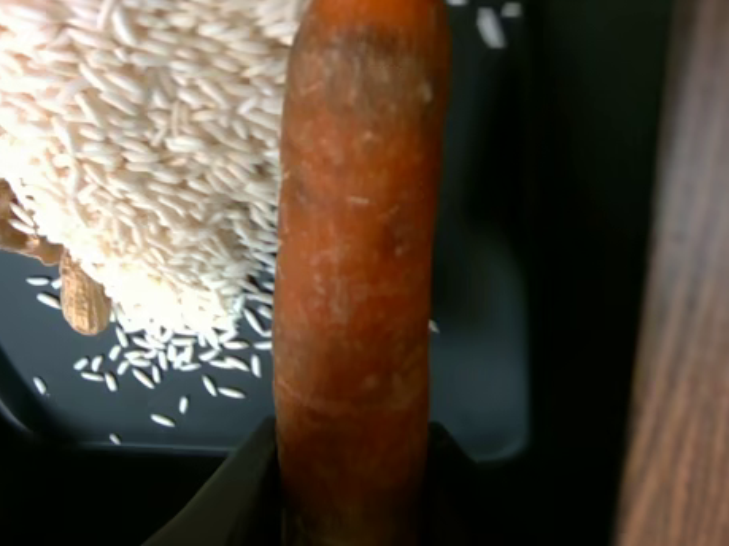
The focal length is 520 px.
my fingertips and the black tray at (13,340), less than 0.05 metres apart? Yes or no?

no

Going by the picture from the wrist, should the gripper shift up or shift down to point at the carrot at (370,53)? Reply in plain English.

Up, as the camera sees it.

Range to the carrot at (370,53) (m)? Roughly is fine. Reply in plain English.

Close to 0.06 metres.

